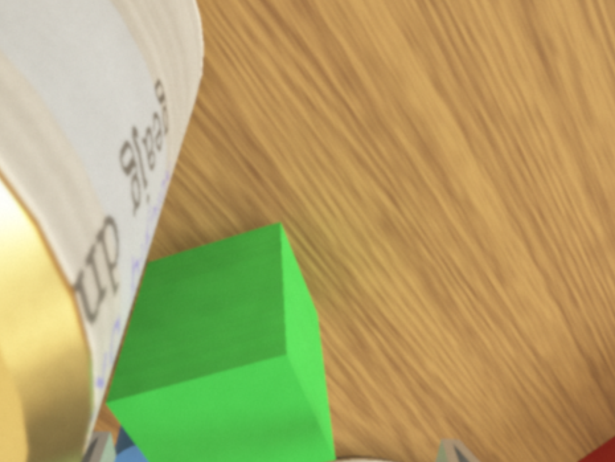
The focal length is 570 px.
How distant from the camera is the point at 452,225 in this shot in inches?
6.61

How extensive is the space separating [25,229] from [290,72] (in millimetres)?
111

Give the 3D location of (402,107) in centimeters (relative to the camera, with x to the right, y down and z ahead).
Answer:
(2.4, -3.2, 14.7)

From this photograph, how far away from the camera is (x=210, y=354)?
0.125 metres

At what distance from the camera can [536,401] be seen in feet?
0.691

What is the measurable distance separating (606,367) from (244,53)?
163mm

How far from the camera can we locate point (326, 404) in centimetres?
14.7

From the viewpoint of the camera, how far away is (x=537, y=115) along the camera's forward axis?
0.496 feet

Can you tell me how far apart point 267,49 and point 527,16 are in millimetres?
62

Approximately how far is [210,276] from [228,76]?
5.2 centimetres

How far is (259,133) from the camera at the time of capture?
14.8 cm

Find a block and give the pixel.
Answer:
[224,366]

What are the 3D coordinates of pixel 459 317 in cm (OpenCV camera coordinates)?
(4.9, 2.8, 18.7)

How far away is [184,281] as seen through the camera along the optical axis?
153 mm

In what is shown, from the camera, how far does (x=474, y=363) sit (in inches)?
7.80

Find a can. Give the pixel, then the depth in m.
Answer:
(3,196), 0.037 m

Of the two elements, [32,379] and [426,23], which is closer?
[32,379]
